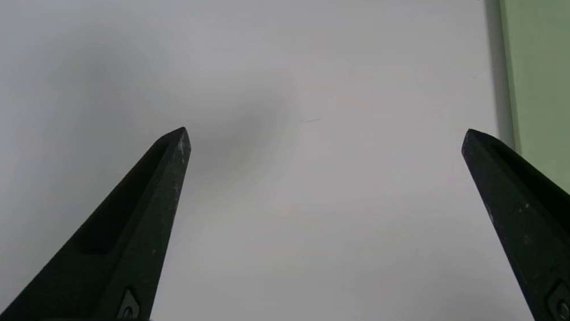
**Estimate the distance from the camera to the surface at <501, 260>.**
about 26.7 cm

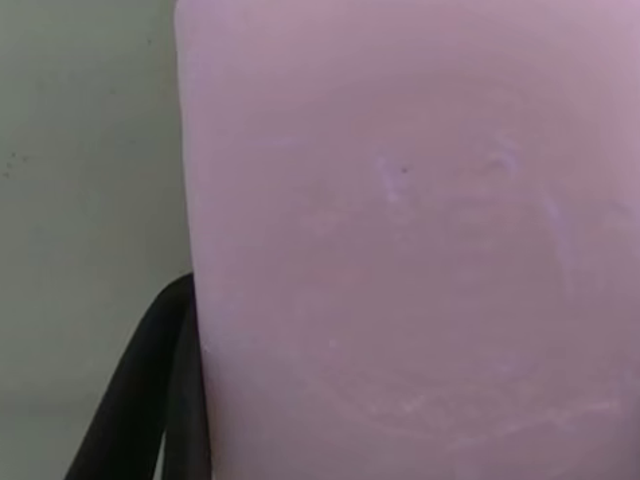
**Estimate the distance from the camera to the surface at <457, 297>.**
about 10.3 cm

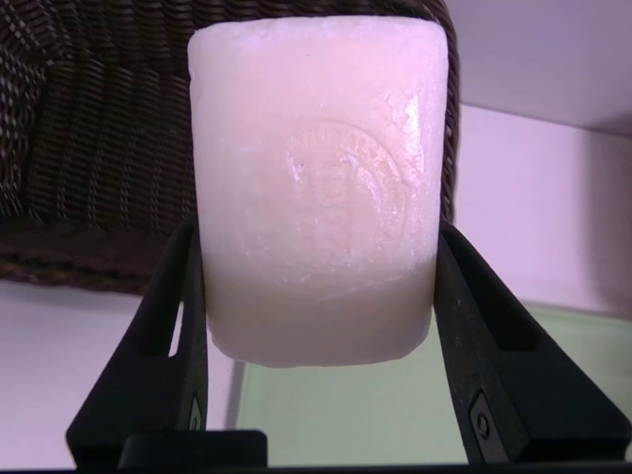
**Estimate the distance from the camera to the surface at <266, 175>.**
about 10.1 cm

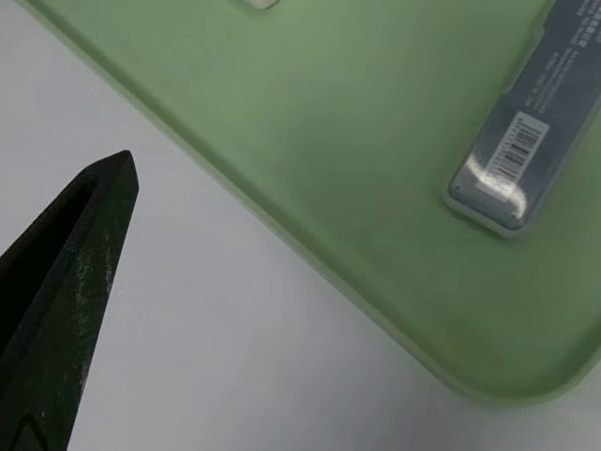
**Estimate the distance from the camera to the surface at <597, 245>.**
about 23.5 cm

